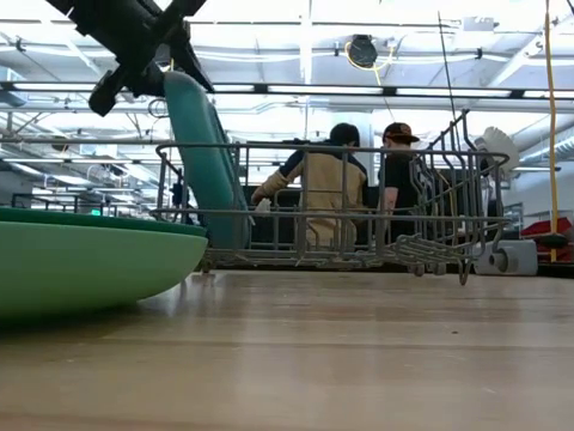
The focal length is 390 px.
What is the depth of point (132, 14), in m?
0.379
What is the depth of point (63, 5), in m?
0.358
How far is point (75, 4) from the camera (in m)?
0.368
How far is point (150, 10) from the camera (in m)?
0.412
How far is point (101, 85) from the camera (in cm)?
41.5
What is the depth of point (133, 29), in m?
0.382
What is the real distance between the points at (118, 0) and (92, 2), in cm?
2.4
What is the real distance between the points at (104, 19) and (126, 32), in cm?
2.1
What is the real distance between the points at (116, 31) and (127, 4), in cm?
2.8
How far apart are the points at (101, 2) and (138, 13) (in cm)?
3.5
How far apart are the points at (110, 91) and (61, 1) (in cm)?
8.9
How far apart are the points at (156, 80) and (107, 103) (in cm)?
5.8
